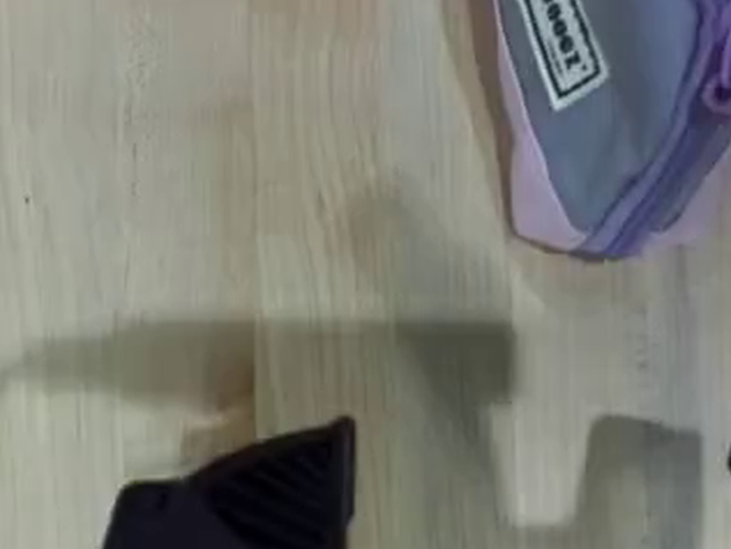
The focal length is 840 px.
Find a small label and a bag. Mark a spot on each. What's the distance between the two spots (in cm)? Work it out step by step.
Small label: at (566, 49), depth ≈ 25.1 cm
Bag: at (637, 77), depth ≈ 23.4 cm
Difference across the image ≈ 2.2 cm
Depth difference = 25.1 - 23.4 = 1.7 cm
Straight-line distance = sqrt(difference across the image^2 + depth difference^2) = sqrt(2.2^2 + 1.7^2) = 2.8 cm
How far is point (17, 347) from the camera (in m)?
0.291
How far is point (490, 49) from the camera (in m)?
0.302
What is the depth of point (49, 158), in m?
0.292
